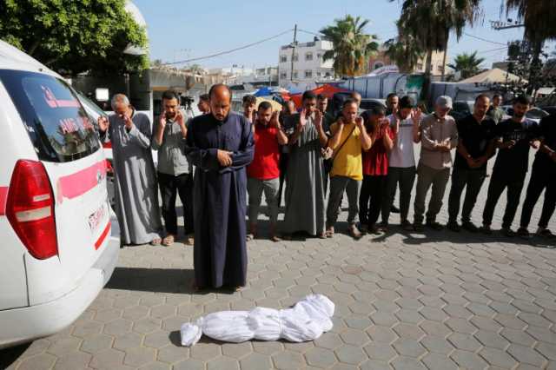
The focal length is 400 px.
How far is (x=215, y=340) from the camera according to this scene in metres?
2.98

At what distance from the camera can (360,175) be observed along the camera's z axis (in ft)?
17.1

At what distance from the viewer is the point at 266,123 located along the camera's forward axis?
499 centimetres

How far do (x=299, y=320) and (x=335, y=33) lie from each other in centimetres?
3727

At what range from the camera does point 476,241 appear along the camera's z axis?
5.36 metres

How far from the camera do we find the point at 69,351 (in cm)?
284

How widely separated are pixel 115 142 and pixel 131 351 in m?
2.67

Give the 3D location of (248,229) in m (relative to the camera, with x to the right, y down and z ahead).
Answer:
(-0.40, 0.62, 5.45)

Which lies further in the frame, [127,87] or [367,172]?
[127,87]

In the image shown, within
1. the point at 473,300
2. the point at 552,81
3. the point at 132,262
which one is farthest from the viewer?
the point at 552,81

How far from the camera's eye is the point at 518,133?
5.22 metres

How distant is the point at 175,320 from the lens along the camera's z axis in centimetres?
327

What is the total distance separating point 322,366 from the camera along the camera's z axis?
2725 mm

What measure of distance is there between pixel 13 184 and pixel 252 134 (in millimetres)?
2082

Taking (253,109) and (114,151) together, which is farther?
(253,109)

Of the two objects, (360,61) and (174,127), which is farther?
(360,61)

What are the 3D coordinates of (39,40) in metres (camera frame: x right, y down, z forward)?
(-6.10, -3.70, 10.12)

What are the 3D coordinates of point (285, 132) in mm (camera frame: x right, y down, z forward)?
(94, -672, 5055)

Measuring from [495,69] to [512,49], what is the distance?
2948 millimetres

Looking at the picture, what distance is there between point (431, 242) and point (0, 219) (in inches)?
188

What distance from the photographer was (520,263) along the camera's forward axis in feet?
15.2

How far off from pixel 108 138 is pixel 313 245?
10.3 ft

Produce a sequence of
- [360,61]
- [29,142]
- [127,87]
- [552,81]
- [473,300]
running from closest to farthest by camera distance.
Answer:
1. [29,142]
2. [473,300]
3. [127,87]
4. [552,81]
5. [360,61]
